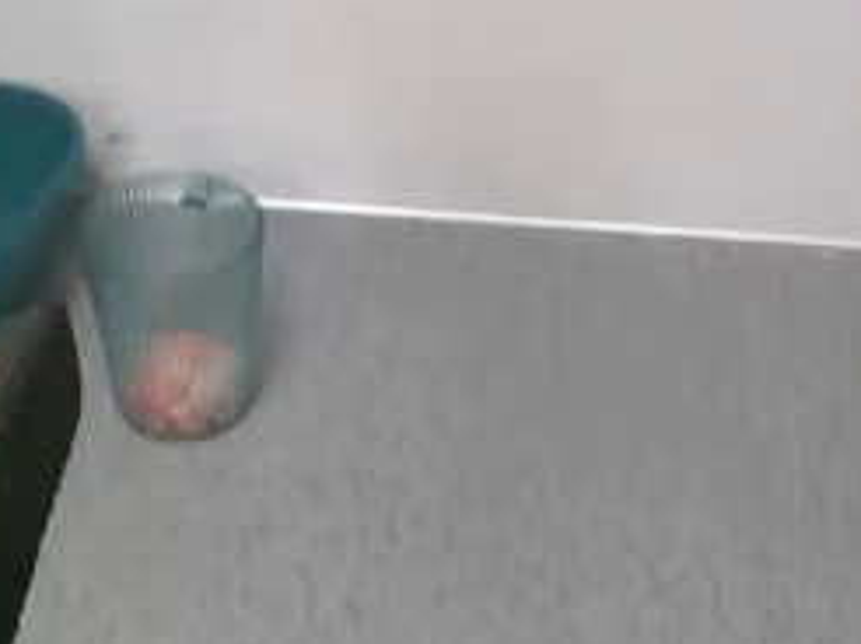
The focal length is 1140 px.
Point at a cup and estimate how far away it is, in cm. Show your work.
Position in the image: (173, 299)
Opposite edges: (91, 303), (259, 308)
Span in the image = sqrt((259 - 91)**2 + (308 - 303)**2) = 168 px
Physical span ~ 7.9 cm
Distance = focal length * physical span / span in the image = 1140 * 7.9 / 168 = 53.6 cm
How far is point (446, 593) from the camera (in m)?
0.51
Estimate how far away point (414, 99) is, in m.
0.67
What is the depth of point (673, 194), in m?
0.71
